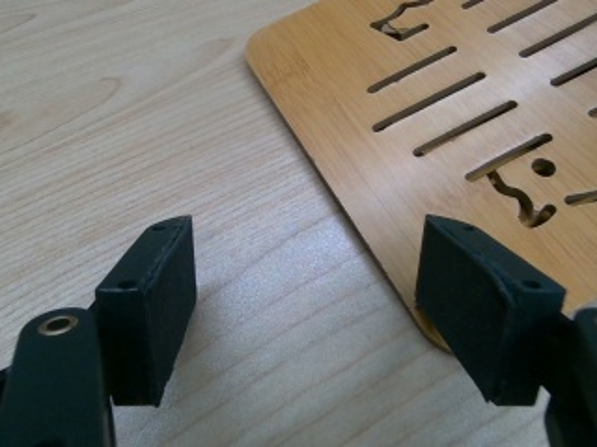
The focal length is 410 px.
Less than 30 centimetres from the camera: is that where the spot at (x=90, y=101) is?
Yes.

camera to the spot at (x=310, y=131) distance pls
In centimeters, please. A rough figure will do. Leave out the unit.
14

I want to know how far the spot at (x=439, y=69) is from the camera. In centimeters, please. A rough figure will do. Leave out the unit.
15

